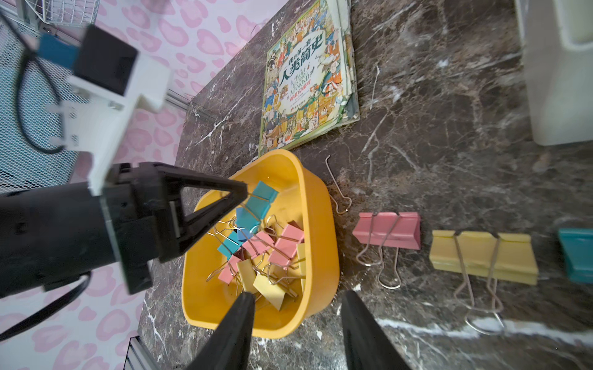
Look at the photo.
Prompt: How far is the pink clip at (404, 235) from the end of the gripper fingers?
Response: 10.9 cm

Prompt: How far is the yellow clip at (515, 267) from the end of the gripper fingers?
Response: 13.0 cm

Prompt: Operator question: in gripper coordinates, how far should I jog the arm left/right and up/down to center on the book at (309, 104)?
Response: right 2.0 cm and up 5.3 cm

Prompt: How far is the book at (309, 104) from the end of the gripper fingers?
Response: 25.1 cm

